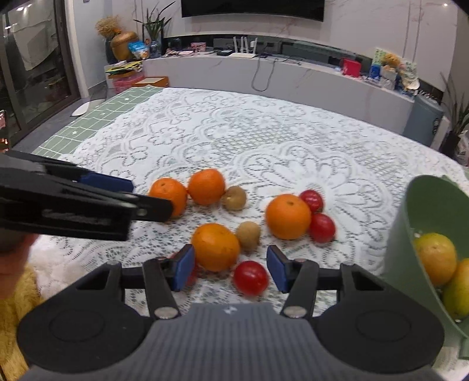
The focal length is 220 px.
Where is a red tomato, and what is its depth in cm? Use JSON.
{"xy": [251, 277], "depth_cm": 17.3}
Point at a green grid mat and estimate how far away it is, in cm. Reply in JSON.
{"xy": [97, 120], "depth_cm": 46.3}
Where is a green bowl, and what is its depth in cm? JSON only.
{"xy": [402, 249], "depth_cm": 13.2}
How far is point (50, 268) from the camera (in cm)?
18.6
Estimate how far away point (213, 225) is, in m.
0.194
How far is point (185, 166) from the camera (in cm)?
31.2
